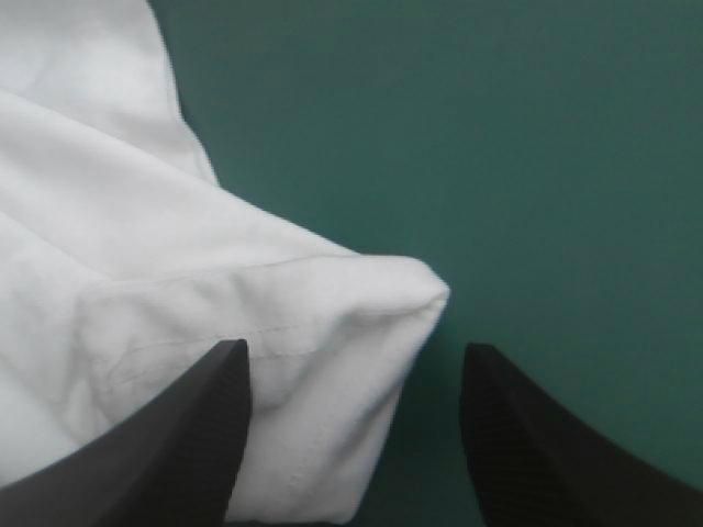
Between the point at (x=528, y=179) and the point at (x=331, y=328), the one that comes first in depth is the point at (x=331, y=328).
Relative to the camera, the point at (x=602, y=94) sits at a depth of 0.155 m.
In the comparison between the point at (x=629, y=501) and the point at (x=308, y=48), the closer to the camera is the point at (x=629, y=501).
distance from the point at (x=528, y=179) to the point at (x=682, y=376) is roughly 0.069 m
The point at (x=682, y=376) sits 0.152 m from the camera.
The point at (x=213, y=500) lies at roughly 0.097 m from the camera.
